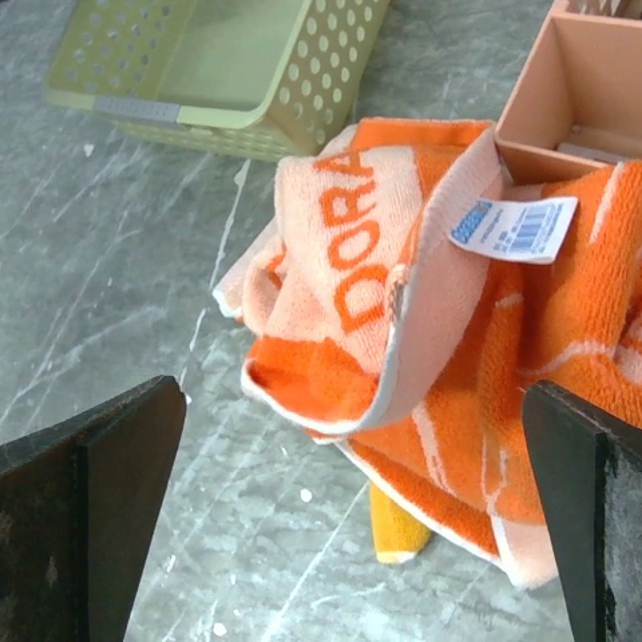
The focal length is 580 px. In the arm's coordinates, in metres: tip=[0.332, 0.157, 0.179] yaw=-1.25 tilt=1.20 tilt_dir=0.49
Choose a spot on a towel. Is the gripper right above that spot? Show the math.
Towel: at (408, 328)
Going straight down, the gripper lands at: (454, 427)
Offset right in the picture: about 0.006 m (as if seen from straight overhead; perspective puts the point's pixel left of the landing spot)
Offset up in the picture: about 0.023 m
Picture right, in the arm's axes = (cos(yaw), sin(yaw)) = (cos(-1.25), sin(-1.25)) = (0.315, -0.949)
Picture up, in the arm's axes = (-sin(yaw), cos(yaw)) = (0.949, 0.315)
Move = offset right * picture right + offset up * picture up = 0.006 * (0.315, -0.949) + 0.023 * (0.949, 0.315) = (0.024, 0.002) m
New position = tip + move = (0.332, 0.157) + (0.024, 0.002) = (0.356, 0.159) m
Distance to move = sqrt(0.024^2 + 0.002^2) = 0.024 m
Lined up (within 0.02 m)? 0.024 >= 0.02, so no
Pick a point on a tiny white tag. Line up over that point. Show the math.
Tiny white tag: at (507, 230)
Going straight down, the gripper lands at: (454, 427)
Offset right in the picture: about 0.034 m
Offset up in the picture: about 0.060 m
Picture right, in the arm's axes = (cos(yaw), sin(yaw)) = (cos(-1.25), sin(-1.25)) = (0.315, -0.949)
Picture up, in the arm's axes = (-sin(yaw), cos(yaw)) = (0.949, 0.315)
Move = offset right * picture right + offset up * picture up = 0.034 * (0.315, -0.949) + 0.060 * (0.949, 0.315) = (0.068, -0.013) m
New position = tip + move = (0.332, 0.157) + (0.068, -0.013) = (0.400, 0.144) m
Distance to move = sqrt(0.068^2 + (-0.013)^2) = 0.069 m
Lined up to begin with (within 0.02 m)? 0.069 >= 0.02, so no
